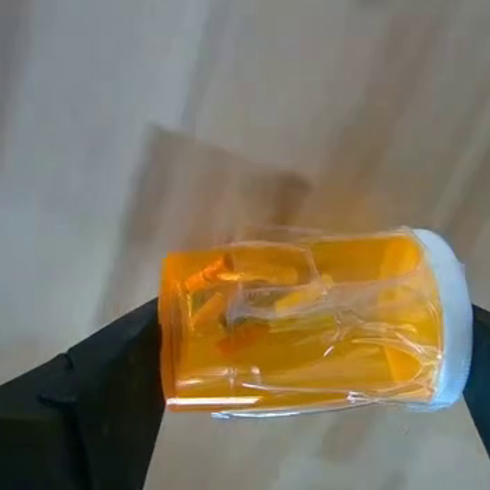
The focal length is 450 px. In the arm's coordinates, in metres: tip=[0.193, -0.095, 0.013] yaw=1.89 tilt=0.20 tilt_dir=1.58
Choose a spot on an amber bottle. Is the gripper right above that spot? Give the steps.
Amber bottle: at (305, 325)
Where the gripper would land: (321, 323)
Error right in the image ≈ -0.008 m
Error up in the image ≈ 0.011 m
Image right, in the arm's axes = (cos(yaw), sin(yaw)) = (cos(1.89), sin(1.89)) = (-0.314, 0.949)
Image up, in the arm's axes = (-sin(yaw), cos(yaw)) = (-0.949, -0.314)
Move = error right × image right + error up × image up = -0.008 × (-0.314, 0.949) + 0.011 × (-0.949, -0.314) = (-0.008, -0.011) m
Target = tip + move = (0.193, -0.095) + (-0.008, -0.011) = (0.185, -0.106) m
Distance to move = √((-0.008)² + (-0.011)²) = 0.014 m
Lined up (within 0.02 m)? 0.014 < 0.02, so yes
